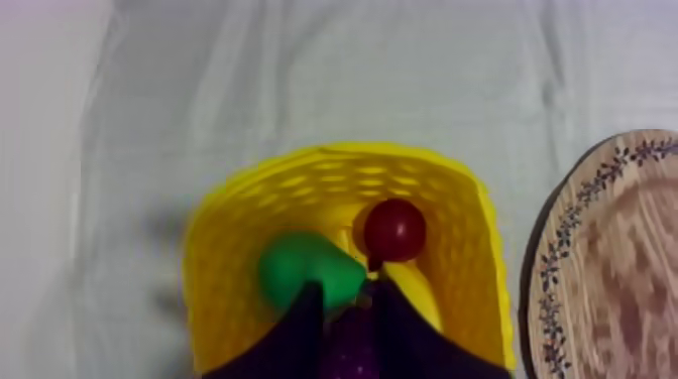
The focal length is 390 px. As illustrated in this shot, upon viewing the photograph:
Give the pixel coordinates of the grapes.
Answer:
(351, 351)

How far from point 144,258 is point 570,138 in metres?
0.43

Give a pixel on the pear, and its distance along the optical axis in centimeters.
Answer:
(302, 267), 27.3 centimeters

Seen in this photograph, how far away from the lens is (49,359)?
31.3 centimetres

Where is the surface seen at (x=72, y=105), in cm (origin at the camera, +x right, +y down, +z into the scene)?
(-32.8, -10.9, 39.1)

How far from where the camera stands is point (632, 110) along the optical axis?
12.09 inches

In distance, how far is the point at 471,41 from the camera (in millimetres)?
349

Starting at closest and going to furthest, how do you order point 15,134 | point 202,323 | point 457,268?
point 202,323
point 457,268
point 15,134

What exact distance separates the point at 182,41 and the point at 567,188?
42.7cm

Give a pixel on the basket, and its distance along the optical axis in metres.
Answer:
[303, 181], 0.263 metres

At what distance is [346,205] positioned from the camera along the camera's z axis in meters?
0.31

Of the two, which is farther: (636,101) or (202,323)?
(636,101)

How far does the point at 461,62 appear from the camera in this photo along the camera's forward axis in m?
0.35

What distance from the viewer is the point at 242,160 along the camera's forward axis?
364 mm

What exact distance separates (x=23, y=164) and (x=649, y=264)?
0.64 meters

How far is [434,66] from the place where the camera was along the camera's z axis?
35.1 centimetres

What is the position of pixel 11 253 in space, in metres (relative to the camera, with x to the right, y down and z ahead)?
(-0.328, 0.060, 0.286)

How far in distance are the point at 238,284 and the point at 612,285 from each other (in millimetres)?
320

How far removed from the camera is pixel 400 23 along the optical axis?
1.197ft

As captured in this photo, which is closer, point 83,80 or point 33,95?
point 33,95
